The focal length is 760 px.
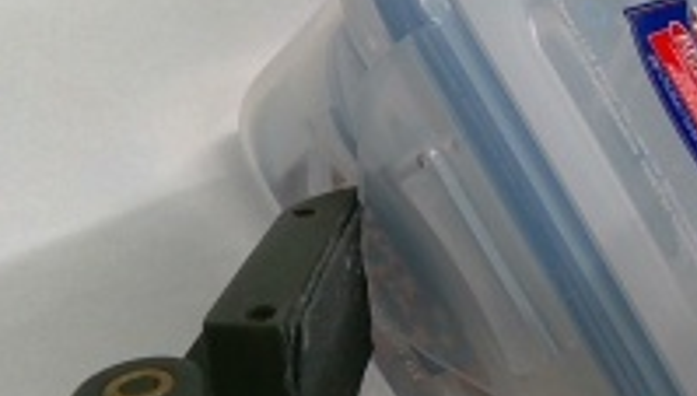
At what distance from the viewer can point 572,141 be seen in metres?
0.09

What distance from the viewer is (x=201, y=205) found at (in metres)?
0.12

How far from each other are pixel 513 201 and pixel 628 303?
0.02 metres

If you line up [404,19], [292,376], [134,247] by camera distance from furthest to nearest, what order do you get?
[134,247] > [404,19] > [292,376]

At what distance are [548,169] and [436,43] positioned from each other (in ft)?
0.06

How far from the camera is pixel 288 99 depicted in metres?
0.11

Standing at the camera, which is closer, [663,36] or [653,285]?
[653,285]

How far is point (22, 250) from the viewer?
10.8 cm

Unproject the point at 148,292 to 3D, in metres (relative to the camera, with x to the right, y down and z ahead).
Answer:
(-0.028, 0.014, 0.114)

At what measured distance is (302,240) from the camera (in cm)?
7.8

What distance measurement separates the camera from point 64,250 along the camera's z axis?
0.11 m

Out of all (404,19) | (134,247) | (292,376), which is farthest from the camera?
(134,247)

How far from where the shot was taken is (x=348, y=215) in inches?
3.32

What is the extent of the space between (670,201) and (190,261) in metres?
0.07

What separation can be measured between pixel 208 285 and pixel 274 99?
30mm

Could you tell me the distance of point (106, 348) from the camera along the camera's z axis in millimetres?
107

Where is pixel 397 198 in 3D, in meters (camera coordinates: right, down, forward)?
(0.006, 0.000, 0.088)

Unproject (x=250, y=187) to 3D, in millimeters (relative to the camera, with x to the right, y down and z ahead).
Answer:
(-16, -2, 132)

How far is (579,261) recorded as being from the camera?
3.23 inches

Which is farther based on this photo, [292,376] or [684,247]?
[684,247]

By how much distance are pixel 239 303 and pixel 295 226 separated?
0.67 inches

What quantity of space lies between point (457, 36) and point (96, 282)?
60 mm
